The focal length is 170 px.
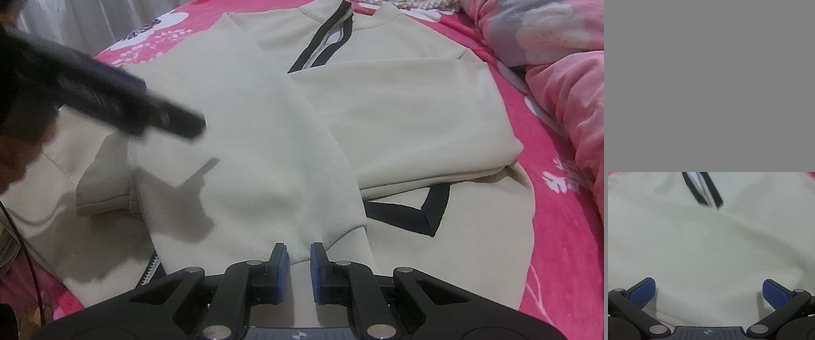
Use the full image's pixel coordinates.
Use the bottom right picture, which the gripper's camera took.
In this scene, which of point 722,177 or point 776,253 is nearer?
point 776,253

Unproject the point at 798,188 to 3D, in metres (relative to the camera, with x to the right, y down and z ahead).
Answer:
(0.174, -0.131, 0.291)

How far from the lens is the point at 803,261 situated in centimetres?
20.0

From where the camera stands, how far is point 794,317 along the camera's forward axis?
73 millimetres

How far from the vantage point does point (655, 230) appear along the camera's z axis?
23.3 centimetres

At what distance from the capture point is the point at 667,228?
23.6 cm

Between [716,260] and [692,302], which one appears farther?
[716,260]

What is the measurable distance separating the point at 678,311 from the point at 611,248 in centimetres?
13.1

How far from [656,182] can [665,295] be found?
23.5cm

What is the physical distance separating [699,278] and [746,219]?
114mm

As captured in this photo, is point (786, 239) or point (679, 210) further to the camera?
point (679, 210)

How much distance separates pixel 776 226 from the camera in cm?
24.4

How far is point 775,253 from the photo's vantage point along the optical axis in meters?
0.208

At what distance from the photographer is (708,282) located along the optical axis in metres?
0.193

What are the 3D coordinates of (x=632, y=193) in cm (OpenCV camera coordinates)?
(-14.6, -11.4, 27.7)

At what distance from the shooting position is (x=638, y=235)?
0.228 meters

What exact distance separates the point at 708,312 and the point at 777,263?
104mm
